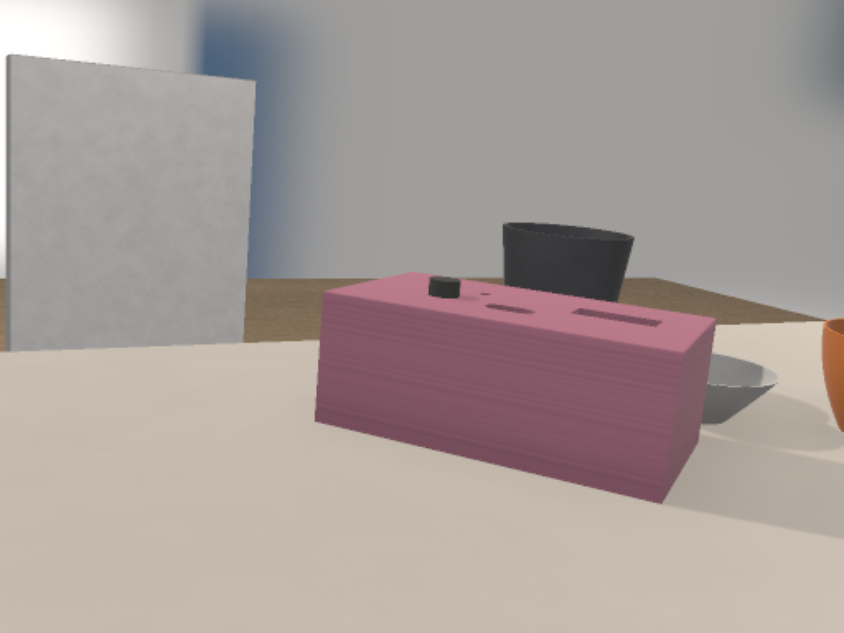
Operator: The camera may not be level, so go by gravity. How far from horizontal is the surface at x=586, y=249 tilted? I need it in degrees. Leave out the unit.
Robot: 83
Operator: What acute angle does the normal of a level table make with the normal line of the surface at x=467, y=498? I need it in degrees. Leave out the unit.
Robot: 0
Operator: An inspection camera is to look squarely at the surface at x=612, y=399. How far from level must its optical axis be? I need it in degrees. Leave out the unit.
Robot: 0
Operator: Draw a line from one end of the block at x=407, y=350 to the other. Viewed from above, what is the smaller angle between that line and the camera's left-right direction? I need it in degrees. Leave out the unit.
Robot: 25
